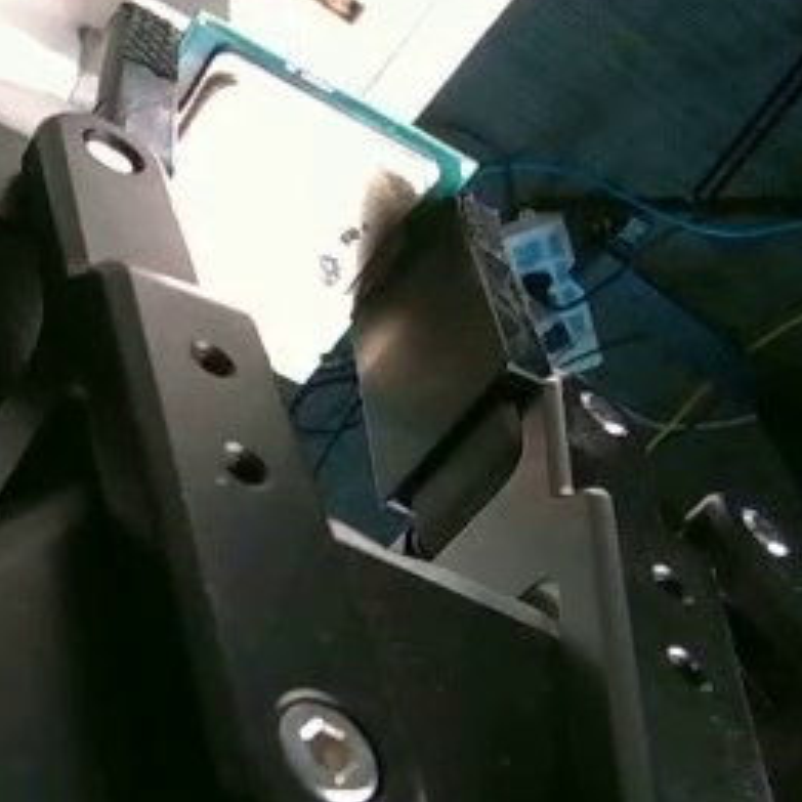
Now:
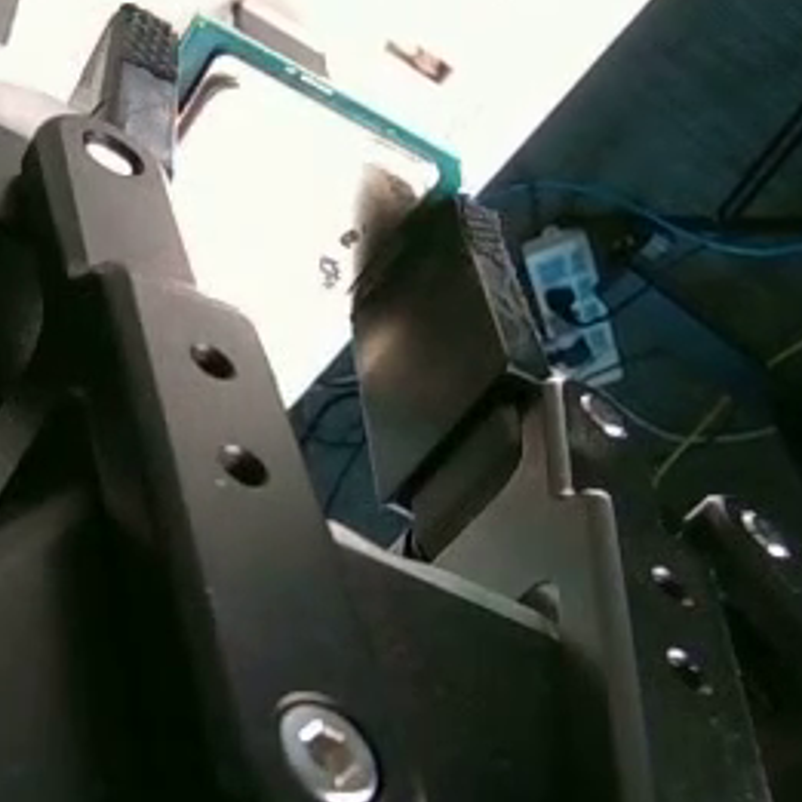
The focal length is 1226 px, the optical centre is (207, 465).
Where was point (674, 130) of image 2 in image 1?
[650, 110]
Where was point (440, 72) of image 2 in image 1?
[352, 11]
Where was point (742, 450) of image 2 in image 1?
[723, 437]
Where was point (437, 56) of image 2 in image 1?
out of view
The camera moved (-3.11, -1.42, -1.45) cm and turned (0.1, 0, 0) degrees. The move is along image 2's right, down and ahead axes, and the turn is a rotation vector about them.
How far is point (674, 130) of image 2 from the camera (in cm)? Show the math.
In image 1: (650, 110)
Lens distortion: small
Without the rotation = (650, 110) rotated by (-0.1, 0, 0) degrees = (650, 112)
Shift in x = 650 - 674 = -24 px
Pixels from centre = 650 - 207 = 443 px
Depth = (focal length * move right - pixels from centre * move ahead) / shift = (1226 * (-3.11) - 443 * (-1.45)) / (-24) = (-3812.86 - (-642.35)) / (-24) = -3170.51 / (-24) = 132.1 cm
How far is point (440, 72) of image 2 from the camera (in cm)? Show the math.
In image 1: (352, 11)
Lens distortion: small
Without the rotation = (352, 11) rotated by (-0.1, 0, 0) degrees = (352, 13)
Shift in x = 352 - 440 = -88 px
Pixels from centre = 352 - 207 = 145 px
Depth = (focal length * move right - pixels from centre * move ahead) / shift = (1226 * (-3.11) - 145 * (-1.45)) / (-88) = (-3812.86 - (-210.25)) / (-88) = -3602.61 / (-88) = 40.9 cm
